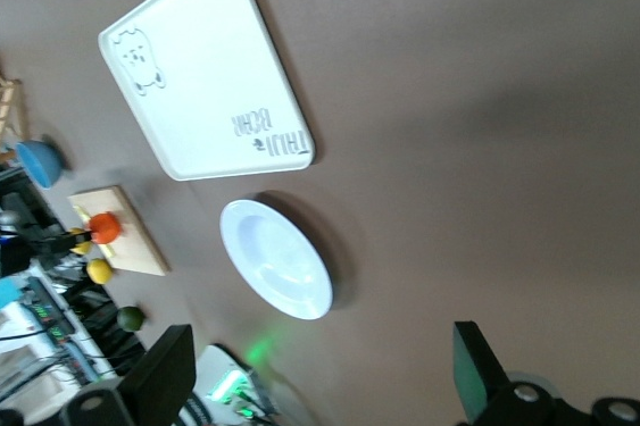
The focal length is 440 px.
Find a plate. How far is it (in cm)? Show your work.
Pixel: (274, 257)
Edges: (225, 207), (327, 310)
Span in pixels = sqrt((327 - 225)^2 + (310 - 207)^2) = 145 px
Actual span ≈ 22.0 cm
Distance from the camera = focal length * actual span / span in pixels = 440 * 22.0 / 145 = 66.8 cm
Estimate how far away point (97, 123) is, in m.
0.889
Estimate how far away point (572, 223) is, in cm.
39.1
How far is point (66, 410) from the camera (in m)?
0.101
